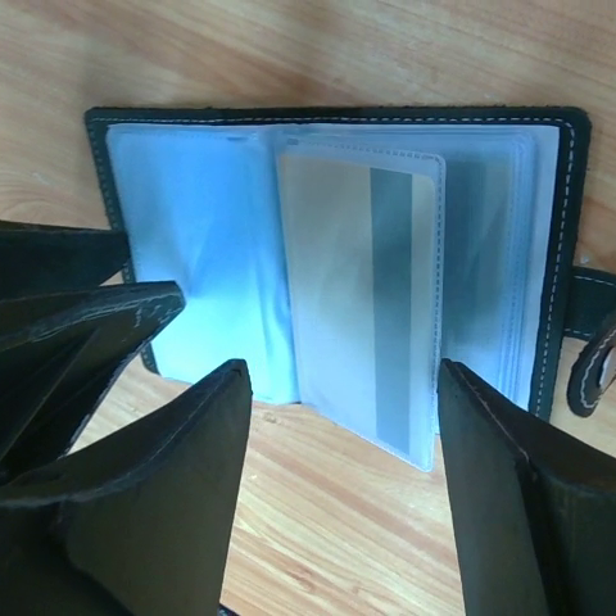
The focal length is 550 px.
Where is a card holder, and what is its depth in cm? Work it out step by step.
Location: (258, 198)
Opposite edges: (363, 108), (364, 436)
Apparent span = √((364 − 363)² + (436 − 108)²) = 328 px
Real span ≈ 9.9 cm
Depth = focal length × real span / apparent span = 550 × 9.9 / 328 = 16.6 cm
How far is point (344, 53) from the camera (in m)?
0.15
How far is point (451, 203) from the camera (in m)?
0.14
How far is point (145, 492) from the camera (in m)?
0.07
